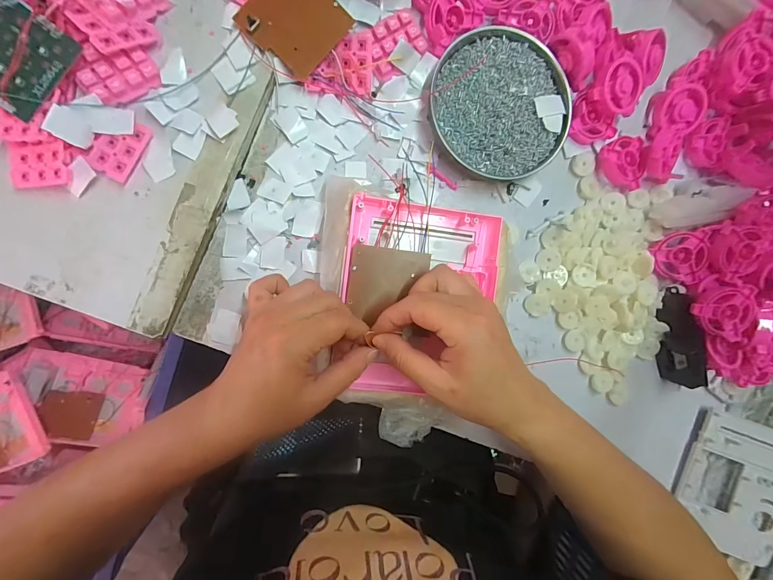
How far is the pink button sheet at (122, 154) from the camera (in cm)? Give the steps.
Edge pixels: (137, 123), (107, 177)
True size: about 5.1 cm
Size in the image = sqrt((137 - 107)^2 + (177 - 123)^2) = 62 px
Focal length: about 360 px
Depth = focal length * true size / size in the image = 360 * 5.1 / 62 = 29.6 cm
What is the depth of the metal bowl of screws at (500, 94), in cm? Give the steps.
Edge pixels: (501, 25), (501, 182)
True size: about 15.0 cm
Size in the image = 182 - 25 = 157 px
Depth = focal length * true size / size in the image = 360 * 15.0 / 157 = 34.4 cm
